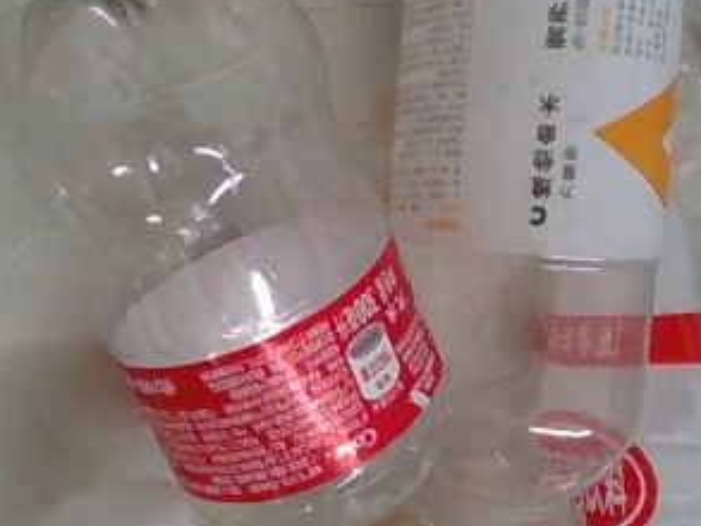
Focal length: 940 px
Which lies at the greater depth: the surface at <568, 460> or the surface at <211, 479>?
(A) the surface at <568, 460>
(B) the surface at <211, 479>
A
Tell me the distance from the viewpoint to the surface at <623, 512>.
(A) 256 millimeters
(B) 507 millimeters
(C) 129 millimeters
A
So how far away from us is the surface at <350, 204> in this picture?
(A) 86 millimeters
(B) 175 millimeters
B
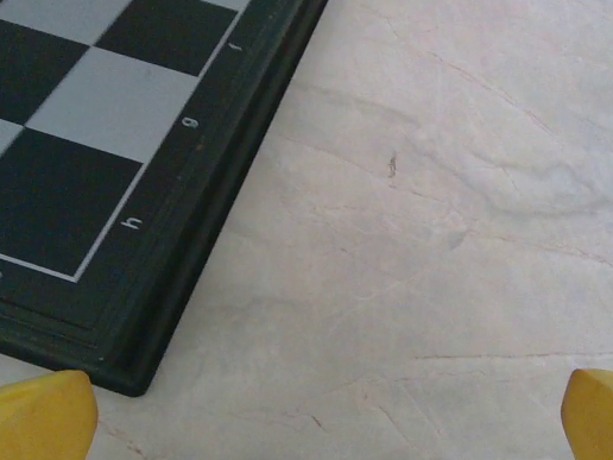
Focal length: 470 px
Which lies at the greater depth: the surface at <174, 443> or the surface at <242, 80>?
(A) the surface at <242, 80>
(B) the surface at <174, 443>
A
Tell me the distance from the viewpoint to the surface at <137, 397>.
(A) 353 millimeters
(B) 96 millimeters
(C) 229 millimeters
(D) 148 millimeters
D
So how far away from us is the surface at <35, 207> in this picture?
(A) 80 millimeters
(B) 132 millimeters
B
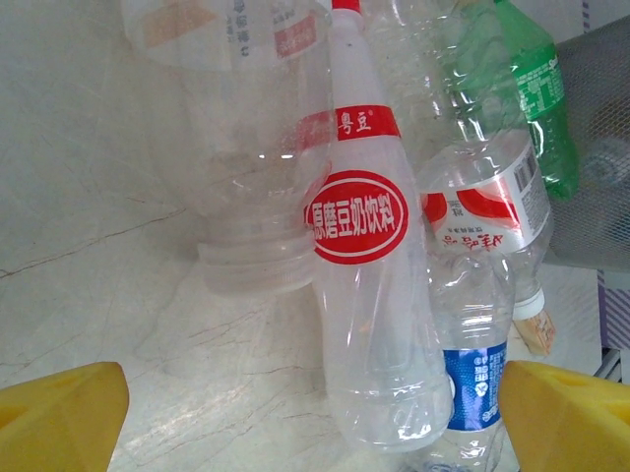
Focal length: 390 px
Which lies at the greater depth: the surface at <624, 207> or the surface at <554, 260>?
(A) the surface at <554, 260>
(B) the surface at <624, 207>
A
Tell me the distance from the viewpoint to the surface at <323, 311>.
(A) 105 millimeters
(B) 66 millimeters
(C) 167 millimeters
C
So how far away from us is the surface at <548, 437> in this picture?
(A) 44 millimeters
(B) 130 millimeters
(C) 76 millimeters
C
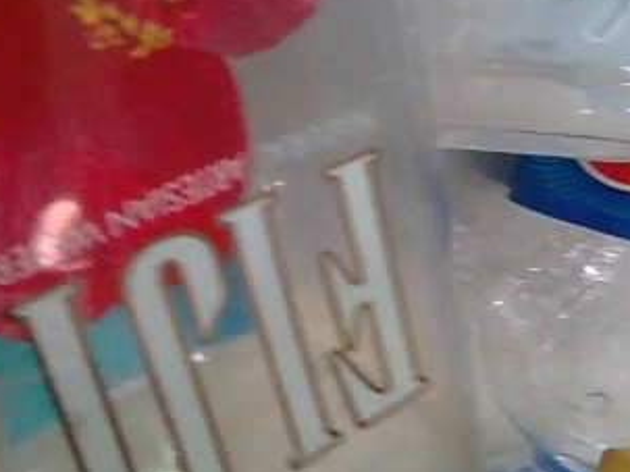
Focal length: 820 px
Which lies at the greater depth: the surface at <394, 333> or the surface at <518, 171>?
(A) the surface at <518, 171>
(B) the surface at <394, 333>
A
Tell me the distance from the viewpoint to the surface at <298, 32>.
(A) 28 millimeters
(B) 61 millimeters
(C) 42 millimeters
B
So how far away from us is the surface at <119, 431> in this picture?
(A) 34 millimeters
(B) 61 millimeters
B
